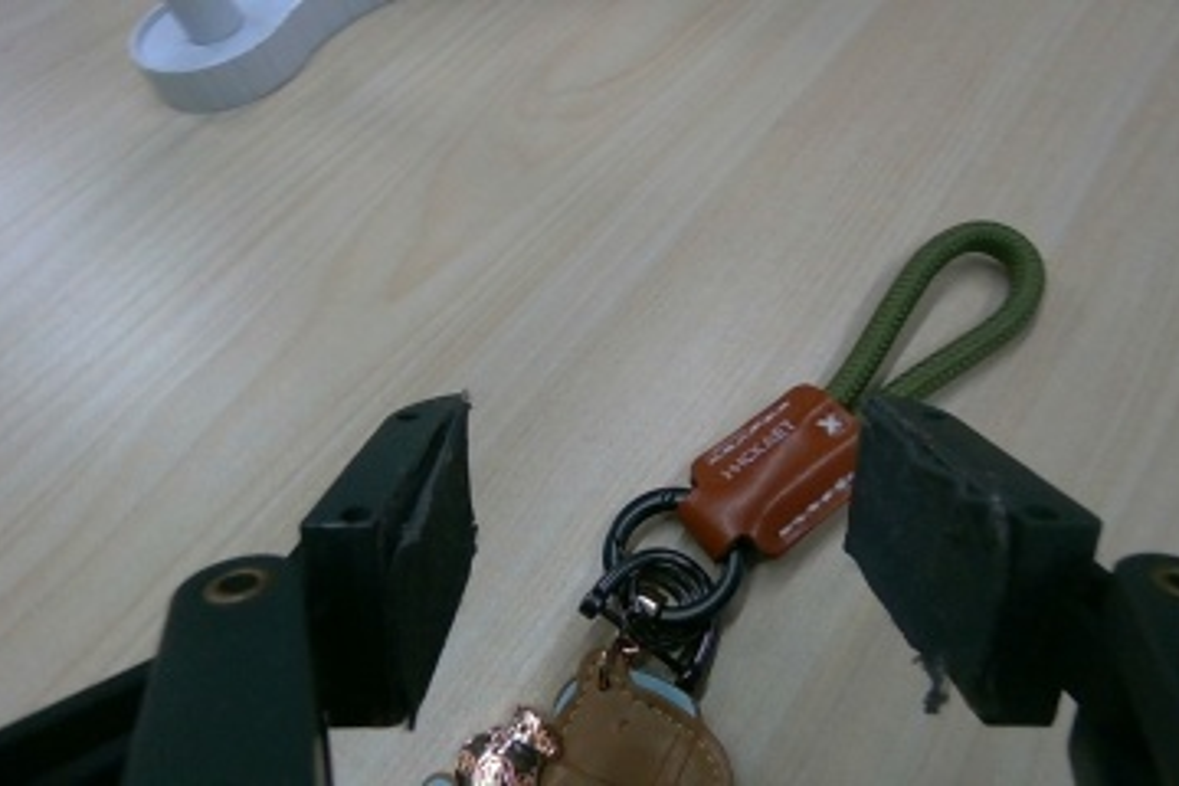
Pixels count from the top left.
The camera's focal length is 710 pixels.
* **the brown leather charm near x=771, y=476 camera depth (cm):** 13
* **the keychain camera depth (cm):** 12
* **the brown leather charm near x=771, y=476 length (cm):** 4
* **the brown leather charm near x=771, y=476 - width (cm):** 2
